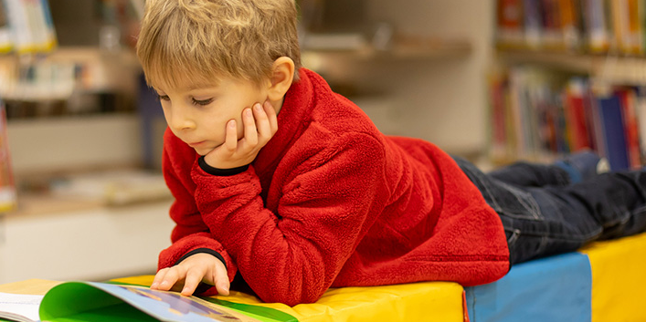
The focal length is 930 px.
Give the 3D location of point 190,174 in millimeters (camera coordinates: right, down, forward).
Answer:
(-184, 19, 1285)

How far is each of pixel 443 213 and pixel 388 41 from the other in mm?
2092

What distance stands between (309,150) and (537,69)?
2441mm

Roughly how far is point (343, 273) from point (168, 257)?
0.25 metres

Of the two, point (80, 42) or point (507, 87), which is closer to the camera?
point (80, 42)

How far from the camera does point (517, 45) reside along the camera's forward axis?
11.3ft

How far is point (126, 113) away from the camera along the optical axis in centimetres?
317

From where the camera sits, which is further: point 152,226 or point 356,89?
point 356,89

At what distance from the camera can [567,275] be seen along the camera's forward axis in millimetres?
1495

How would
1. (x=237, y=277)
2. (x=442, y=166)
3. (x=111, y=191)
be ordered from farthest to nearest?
(x=111, y=191)
(x=442, y=166)
(x=237, y=277)

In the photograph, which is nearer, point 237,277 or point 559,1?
point 237,277

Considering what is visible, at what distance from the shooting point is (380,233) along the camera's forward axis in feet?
4.57

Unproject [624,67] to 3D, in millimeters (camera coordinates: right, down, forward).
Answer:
(1072, -334, 3448)

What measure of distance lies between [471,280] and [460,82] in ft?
7.70

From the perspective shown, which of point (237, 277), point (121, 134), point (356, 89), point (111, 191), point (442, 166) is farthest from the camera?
point (356, 89)

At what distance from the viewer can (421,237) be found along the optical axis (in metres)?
1.43

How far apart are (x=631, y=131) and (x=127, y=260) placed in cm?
164

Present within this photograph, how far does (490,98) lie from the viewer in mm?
3558

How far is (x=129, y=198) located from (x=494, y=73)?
5.12ft

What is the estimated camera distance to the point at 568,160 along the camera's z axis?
2.08 m

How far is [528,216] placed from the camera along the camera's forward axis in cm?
151

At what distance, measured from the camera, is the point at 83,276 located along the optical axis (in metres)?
2.64

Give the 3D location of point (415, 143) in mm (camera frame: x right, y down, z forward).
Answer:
(154, -29, 1590)
